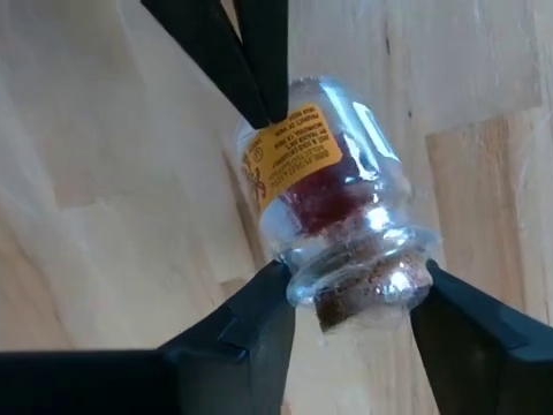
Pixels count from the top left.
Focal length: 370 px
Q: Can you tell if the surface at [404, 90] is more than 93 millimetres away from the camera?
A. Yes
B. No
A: A
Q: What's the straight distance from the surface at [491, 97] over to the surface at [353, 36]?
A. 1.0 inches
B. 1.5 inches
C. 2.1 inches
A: C
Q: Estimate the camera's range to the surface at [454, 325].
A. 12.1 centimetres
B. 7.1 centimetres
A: B
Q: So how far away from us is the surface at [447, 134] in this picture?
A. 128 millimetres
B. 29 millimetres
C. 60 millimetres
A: A
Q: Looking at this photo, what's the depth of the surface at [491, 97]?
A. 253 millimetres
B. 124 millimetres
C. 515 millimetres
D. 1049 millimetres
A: B
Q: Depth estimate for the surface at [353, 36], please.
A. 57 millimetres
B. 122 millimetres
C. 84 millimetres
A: B
